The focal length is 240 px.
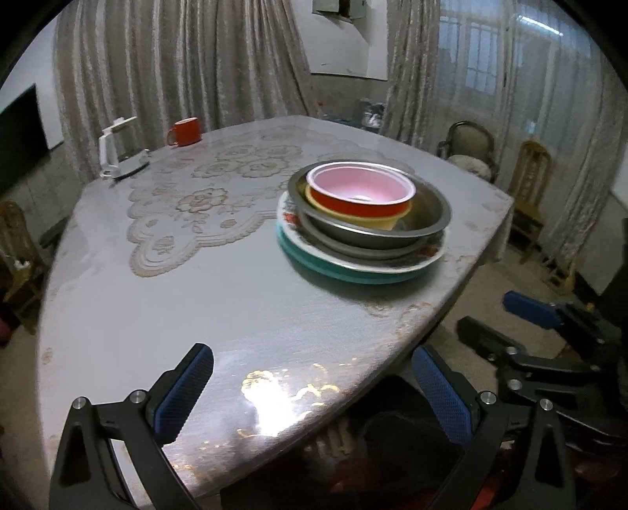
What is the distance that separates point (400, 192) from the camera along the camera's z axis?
10.14 inches

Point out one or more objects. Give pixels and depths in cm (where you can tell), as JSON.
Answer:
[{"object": "table", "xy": [220, 297], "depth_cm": 20.8}, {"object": "lace mat", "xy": [204, 204]}, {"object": "white patterned plate", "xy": [427, 257], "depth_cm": 21.6}, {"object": "red mug", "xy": [186, 131], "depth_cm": 56.5}, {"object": "teal plate", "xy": [345, 272], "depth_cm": 21.3}, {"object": "white kettle", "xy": [117, 149]}]

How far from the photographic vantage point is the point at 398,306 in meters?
0.21

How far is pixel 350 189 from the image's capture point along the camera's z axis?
29.2 centimetres

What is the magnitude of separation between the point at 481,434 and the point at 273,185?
1.282 feet

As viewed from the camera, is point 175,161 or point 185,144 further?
point 185,144

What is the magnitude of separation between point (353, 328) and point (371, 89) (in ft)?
9.39

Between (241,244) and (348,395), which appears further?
(241,244)

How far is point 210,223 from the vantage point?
29.2 centimetres

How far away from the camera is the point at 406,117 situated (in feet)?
6.14

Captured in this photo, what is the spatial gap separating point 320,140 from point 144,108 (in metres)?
1.47

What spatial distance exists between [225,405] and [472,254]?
316 millimetres

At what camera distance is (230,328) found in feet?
0.61

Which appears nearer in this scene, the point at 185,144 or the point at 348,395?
the point at 348,395

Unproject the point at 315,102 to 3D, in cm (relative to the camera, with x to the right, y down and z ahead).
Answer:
(3.2, -137.1, 156.5)

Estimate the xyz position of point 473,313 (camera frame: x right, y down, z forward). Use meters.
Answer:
(0.911, 0.226, 1.122)

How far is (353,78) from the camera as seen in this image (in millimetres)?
1913

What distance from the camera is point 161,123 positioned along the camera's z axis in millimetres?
1182
